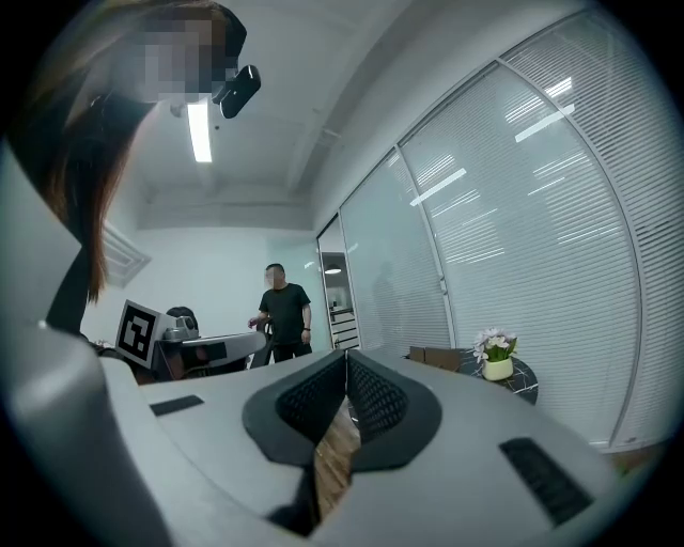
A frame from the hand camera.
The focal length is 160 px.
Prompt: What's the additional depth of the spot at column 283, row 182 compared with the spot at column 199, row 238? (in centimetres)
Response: Around 78 cm.

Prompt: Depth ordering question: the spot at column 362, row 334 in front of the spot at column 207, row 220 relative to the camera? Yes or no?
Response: Yes.

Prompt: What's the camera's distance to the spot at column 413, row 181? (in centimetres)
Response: Around 111 cm.

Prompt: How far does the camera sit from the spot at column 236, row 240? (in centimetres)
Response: Around 232 cm.

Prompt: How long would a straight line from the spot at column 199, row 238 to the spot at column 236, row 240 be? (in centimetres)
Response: Around 64 cm.

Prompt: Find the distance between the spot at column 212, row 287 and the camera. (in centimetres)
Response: Around 202 cm.

